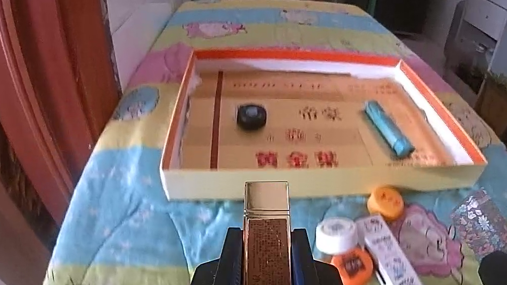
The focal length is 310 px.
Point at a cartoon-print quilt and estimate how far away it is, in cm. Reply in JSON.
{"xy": [114, 240], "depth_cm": 20.8}
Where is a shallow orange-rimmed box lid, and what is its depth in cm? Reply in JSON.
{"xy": [194, 186], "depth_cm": 23.2}
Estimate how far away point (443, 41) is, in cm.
211.3
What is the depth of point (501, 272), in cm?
10.9
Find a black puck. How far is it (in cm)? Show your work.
Pixel: (250, 116)
Edges: (236, 117), (267, 117)
Apparent size = 267 - 236 = 31 px
Real size ≈ 3.0 cm
Distance = focal length · real size / apparent size = 310 · 3.0 / 31 = 30.0 cm
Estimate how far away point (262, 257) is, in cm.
11.1
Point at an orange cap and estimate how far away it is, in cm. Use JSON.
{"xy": [385, 202], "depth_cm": 23.9}
